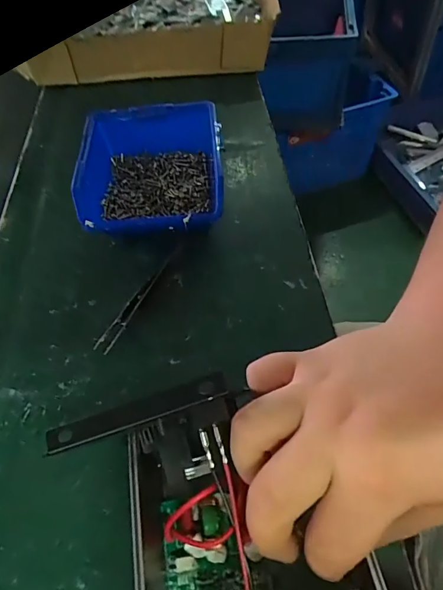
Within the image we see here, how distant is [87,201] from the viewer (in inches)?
13.58

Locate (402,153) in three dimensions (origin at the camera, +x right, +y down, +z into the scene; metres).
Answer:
(0.674, -0.526, 1.563)

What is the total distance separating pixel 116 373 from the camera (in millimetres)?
301

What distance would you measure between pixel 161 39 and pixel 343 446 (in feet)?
1.682

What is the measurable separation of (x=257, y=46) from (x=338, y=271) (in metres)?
0.896

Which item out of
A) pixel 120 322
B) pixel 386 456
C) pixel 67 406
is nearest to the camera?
pixel 386 456

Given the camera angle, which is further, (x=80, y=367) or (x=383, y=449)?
(x=80, y=367)

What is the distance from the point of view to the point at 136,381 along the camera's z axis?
0.971 feet

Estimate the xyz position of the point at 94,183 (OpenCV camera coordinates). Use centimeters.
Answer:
(-11.2, -9.8, 36.9)

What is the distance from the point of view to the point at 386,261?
1.350 metres

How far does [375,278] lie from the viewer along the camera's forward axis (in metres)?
1.317

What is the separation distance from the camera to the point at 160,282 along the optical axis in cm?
34.7

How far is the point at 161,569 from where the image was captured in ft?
0.717

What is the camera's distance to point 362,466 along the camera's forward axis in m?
0.161

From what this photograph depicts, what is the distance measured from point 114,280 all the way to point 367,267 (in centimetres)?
113.5

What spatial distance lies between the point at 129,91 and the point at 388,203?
1085 millimetres

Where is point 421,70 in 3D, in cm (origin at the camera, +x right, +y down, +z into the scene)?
(74.3, -83.5, 156.2)

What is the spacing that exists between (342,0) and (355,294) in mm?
985

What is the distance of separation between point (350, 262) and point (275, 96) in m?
0.553

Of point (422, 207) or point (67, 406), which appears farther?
point (422, 207)

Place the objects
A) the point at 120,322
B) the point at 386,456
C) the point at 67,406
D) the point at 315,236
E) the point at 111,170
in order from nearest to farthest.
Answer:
the point at 386,456, the point at 67,406, the point at 120,322, the point at 111,170, the point at 315,236

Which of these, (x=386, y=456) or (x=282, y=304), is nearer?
(x=386, y=456)

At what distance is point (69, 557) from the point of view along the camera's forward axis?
0.766 ft
